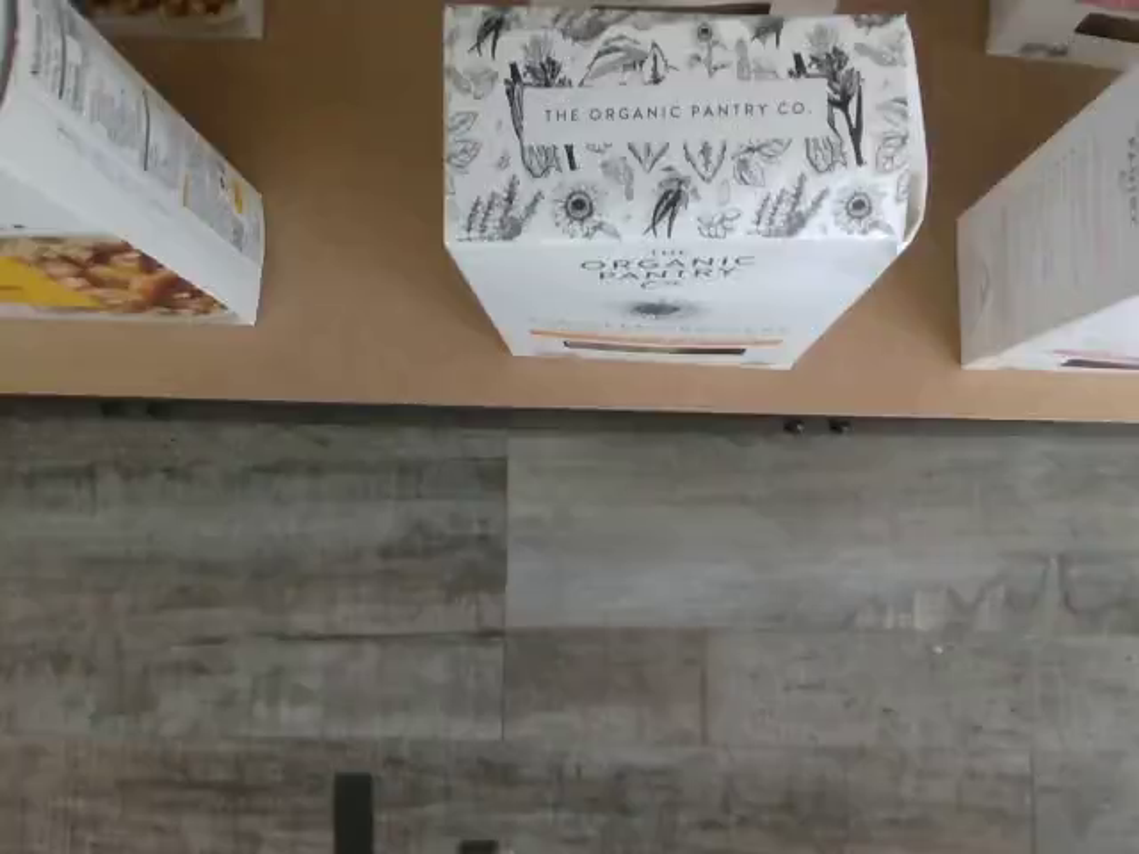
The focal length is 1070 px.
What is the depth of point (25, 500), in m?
0.53
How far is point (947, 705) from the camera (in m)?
0.51
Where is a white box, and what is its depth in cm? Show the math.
Position in the image: (662, 196)
Edges: (447, 182), (924, 194)
Size in pixels = √((924 - 447)² + (194 - 182)²) = 477 px
Real size ≈ 12.2 cm
Depth = focal length · real size / size in pixels = 1070 · 12.2 / 477 = 27.4 cm
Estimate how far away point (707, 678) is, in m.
0.51
